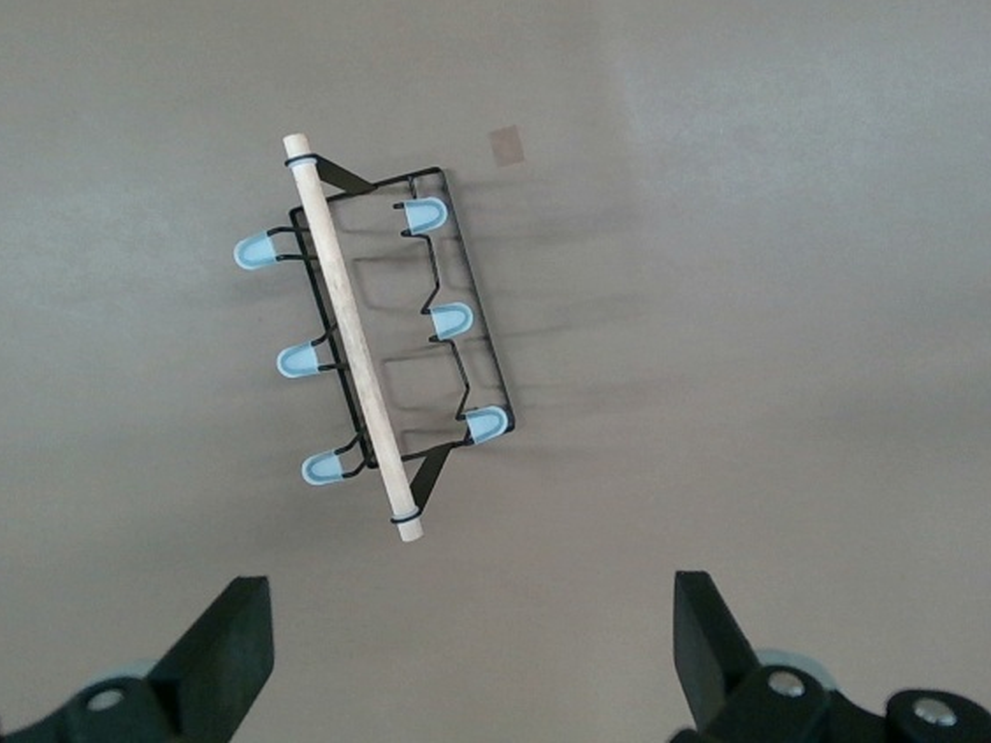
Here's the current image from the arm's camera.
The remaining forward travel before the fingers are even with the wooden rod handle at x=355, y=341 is 235 millimetres.
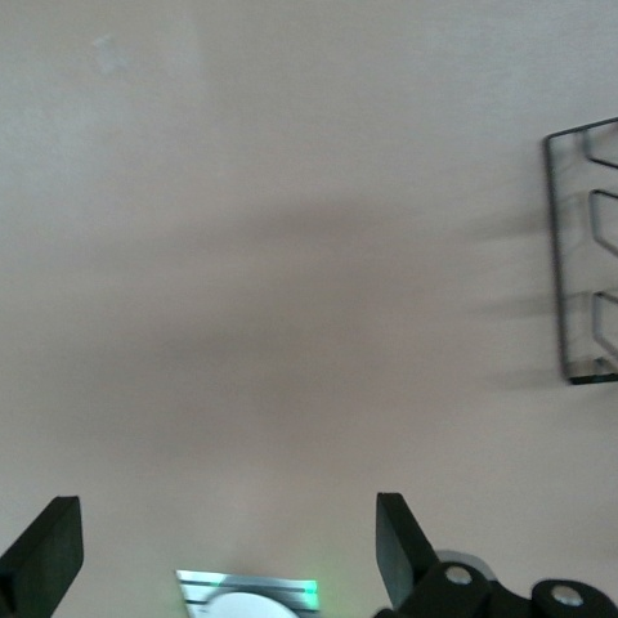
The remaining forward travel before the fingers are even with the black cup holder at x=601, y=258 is 265 millimetres.
